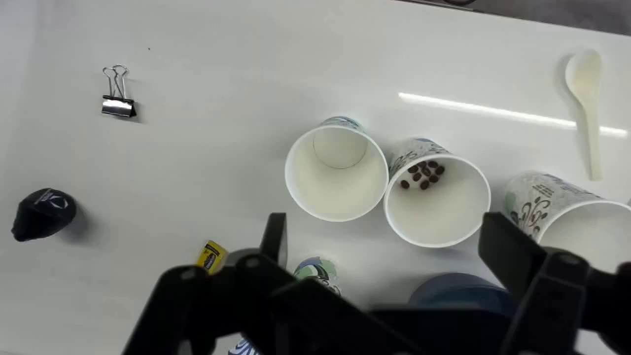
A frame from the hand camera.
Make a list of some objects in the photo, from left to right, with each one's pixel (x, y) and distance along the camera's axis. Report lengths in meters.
1. black binder clip: [116, 103], 0.405 m
2. white paper cup: [334, 171], 0.422 m
3. white paper cup: [445, 214], 0.357 m
4. dark blue bowl: [461, 290], 0.465 m
5. white paper cup: [553, 211], 0.314 m
6. white plastic spoon: [583, 70], 0.359 m

